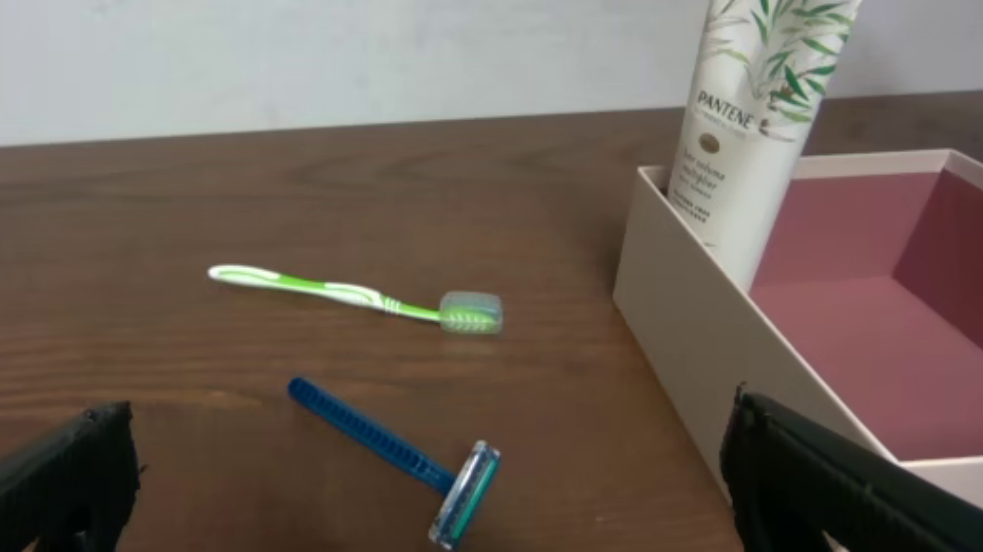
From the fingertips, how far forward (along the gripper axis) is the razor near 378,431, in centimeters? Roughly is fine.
14
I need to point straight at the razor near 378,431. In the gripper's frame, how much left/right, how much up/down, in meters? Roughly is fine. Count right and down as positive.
-0.02, 0.15
